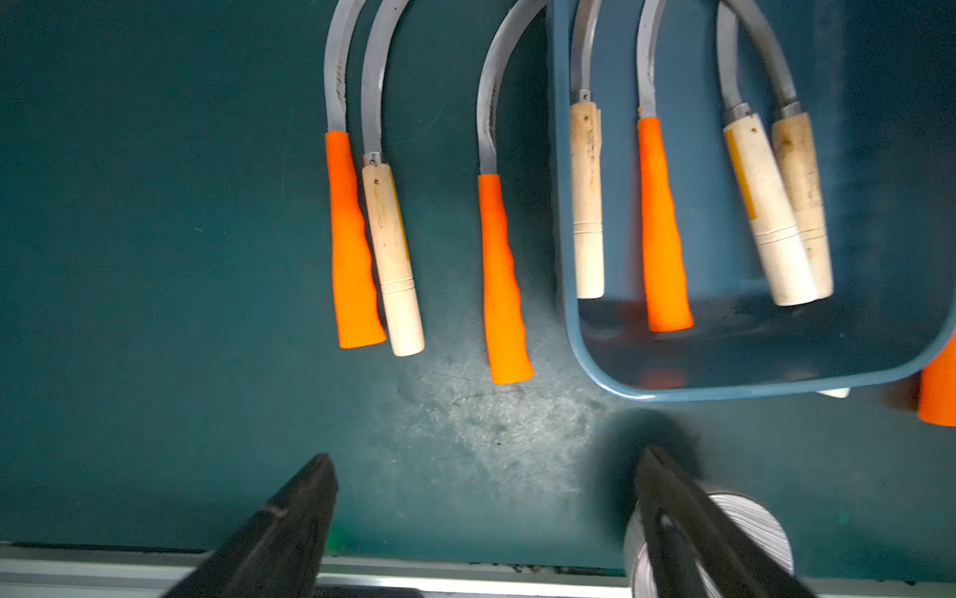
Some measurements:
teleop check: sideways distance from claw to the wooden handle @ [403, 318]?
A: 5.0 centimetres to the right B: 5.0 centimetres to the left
B
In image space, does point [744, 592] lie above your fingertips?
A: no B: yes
A
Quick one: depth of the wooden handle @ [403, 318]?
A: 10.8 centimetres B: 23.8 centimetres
B
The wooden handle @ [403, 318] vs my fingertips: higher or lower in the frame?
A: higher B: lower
A
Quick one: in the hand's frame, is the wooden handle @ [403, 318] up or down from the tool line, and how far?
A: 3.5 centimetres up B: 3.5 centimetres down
B
